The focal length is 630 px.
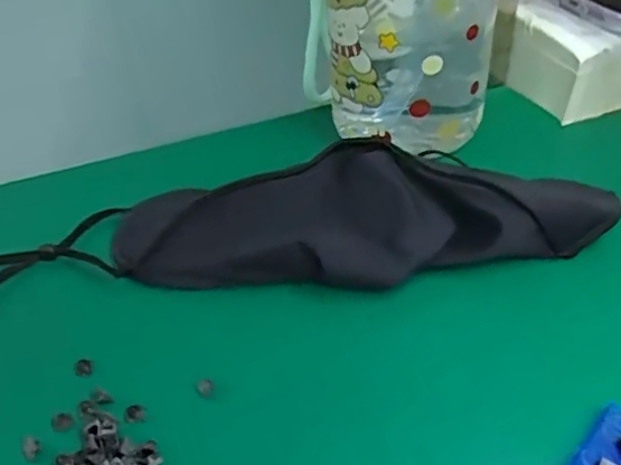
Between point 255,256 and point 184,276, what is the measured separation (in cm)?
3.3

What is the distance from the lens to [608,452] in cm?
20.2

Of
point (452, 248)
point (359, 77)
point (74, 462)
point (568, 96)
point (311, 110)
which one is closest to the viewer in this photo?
point (74, 462)

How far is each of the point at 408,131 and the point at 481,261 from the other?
11.4cm

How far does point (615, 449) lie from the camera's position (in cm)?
20.3

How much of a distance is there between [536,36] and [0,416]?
36.0 centimetres

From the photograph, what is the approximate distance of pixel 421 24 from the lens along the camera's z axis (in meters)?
0.313

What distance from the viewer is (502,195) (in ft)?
0.874

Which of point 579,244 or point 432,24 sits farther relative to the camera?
point 432,24

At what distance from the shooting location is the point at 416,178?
28.0cm

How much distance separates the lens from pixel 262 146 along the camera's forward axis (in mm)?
396

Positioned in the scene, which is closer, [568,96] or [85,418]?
[85,418]

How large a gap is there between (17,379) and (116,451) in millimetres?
161

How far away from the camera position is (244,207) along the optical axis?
0.274 m

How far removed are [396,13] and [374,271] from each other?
13.6cm

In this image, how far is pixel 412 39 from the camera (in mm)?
320

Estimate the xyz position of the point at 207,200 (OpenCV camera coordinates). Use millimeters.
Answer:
(-45, -14, 274)

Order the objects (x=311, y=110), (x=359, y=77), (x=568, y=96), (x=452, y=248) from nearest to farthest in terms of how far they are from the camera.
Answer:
(x=452, y=248)
(x=359, y=77)
(x=568, y=96)
(x=311, y=110)

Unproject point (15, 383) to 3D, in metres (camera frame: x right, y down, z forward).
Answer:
(-0.160, 0.082, 0.334)

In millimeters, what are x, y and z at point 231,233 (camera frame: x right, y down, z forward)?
(-34, 0, 272)

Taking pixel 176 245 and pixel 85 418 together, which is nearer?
pixel 85 418

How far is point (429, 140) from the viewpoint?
355 millimetres
